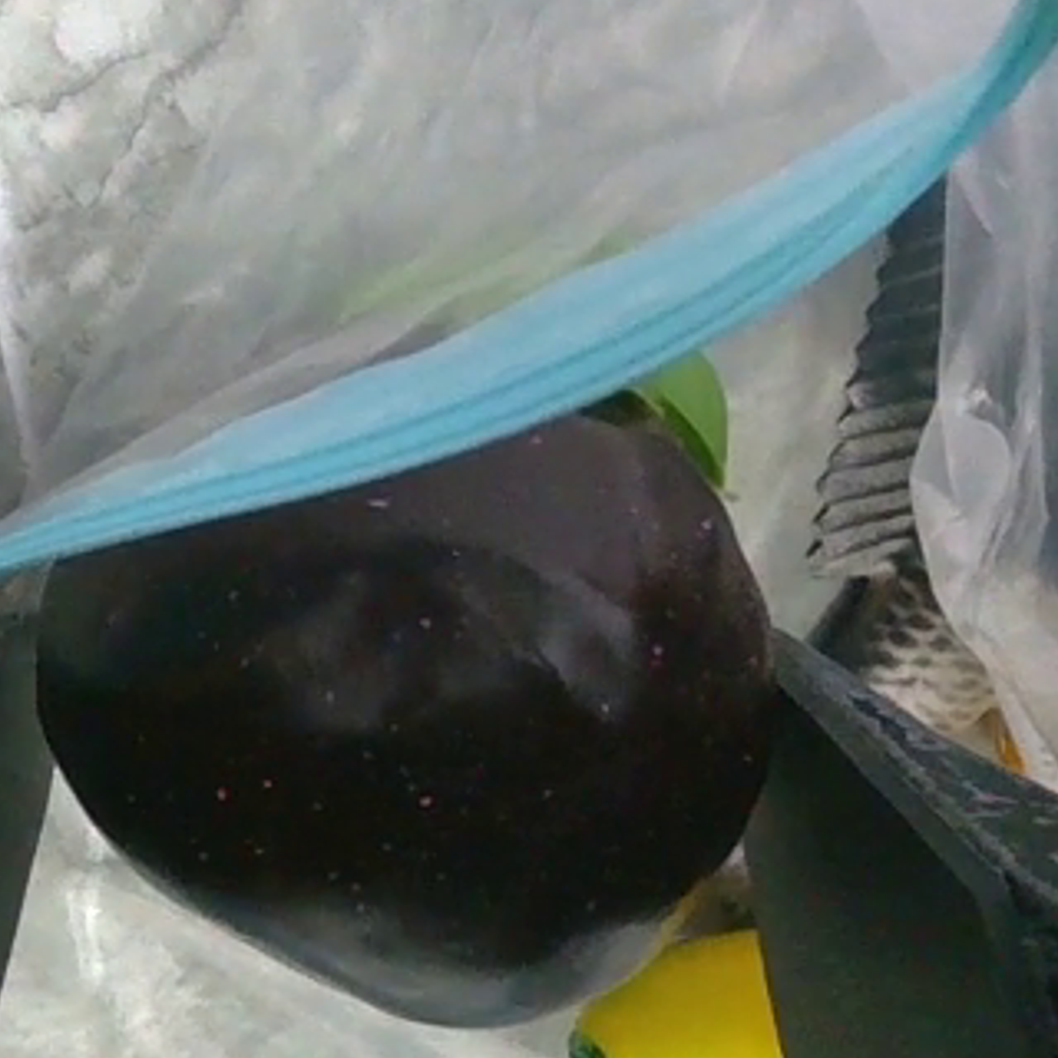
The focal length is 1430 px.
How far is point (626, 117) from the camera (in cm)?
15.2
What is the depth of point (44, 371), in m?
0.141
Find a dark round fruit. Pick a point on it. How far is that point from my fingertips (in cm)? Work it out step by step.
Where the fingertips would meet: pixel (387, 646), depth ~ 14.9 cm
Dark round fruit: pixel (405, 692), depth ~ 10.5 cm
Forward = object depth - fingertip depth = 10.5 - 14.9 = -4.4 cm
Right of the fingertips ~ 0.3 cm
Down from the fingertips ~ -0.2 cm
Total distance = sqrt(forward**2 + right**2 + down**2) = sqrt((-4.4)**2 + 0.3**2 + (-0.2)**2) = 4.4 cm
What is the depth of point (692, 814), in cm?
11.2
